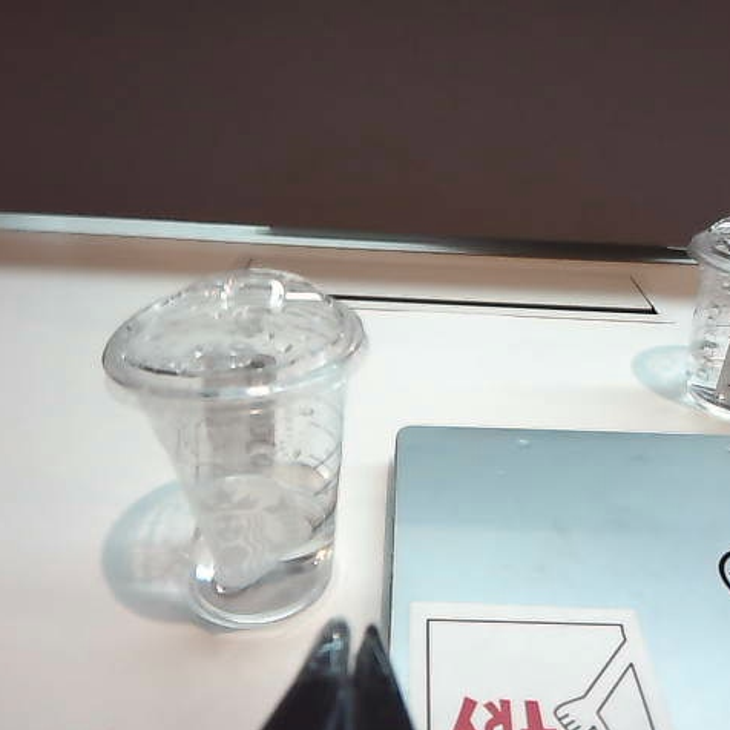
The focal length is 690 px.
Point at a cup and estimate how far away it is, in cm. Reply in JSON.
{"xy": [233, 364], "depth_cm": 24.1}
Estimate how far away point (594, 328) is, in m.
0.579
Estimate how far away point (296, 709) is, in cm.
8.0
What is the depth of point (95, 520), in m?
0.347
